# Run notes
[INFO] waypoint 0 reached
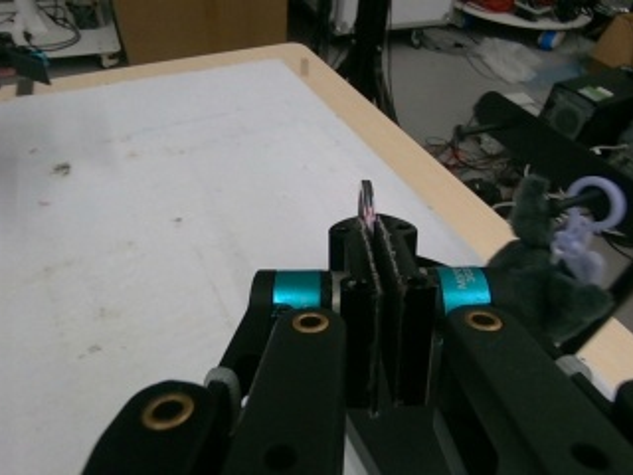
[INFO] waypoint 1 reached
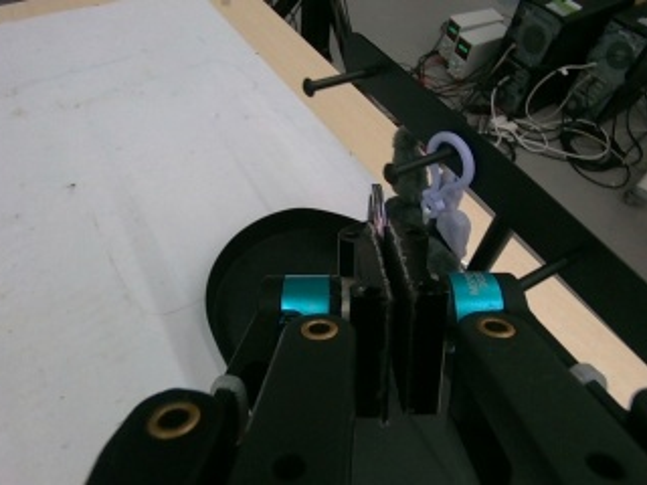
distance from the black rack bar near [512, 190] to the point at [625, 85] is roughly 1606mm
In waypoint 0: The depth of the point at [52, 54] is 1911mm.
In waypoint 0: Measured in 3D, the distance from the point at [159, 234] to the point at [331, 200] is 177mm.
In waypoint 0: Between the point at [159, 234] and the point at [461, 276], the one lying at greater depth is the point at [159, 234].
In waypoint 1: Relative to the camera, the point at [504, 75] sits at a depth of 1495mm.
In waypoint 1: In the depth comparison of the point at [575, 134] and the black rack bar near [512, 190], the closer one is the black rack bar near [512, 190].
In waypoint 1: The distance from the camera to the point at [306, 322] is 72mm.
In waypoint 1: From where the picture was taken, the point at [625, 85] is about 1403mm away.
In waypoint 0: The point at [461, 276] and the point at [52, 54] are 2333mm apart.
